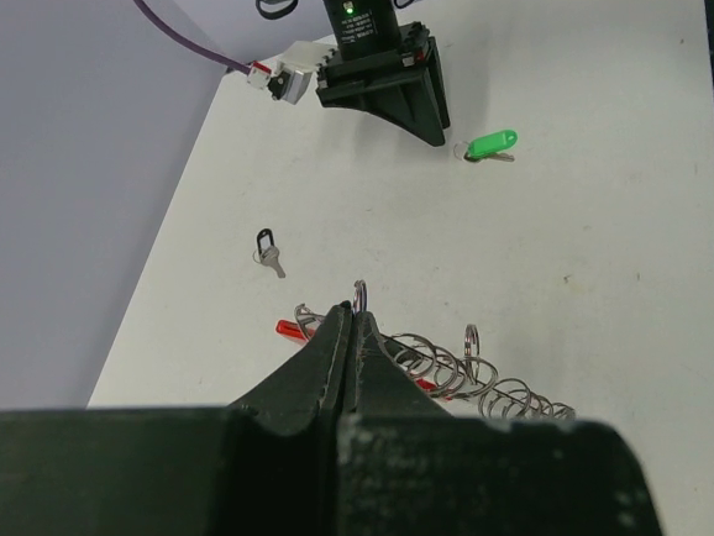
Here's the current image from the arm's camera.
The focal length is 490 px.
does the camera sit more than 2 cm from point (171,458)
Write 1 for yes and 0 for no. 1
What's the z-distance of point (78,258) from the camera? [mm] 658 mm
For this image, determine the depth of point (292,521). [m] 0.058 m
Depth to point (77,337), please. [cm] 65.3 cm
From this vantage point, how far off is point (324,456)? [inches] 1.9 in
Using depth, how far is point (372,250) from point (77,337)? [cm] 43.3 cm
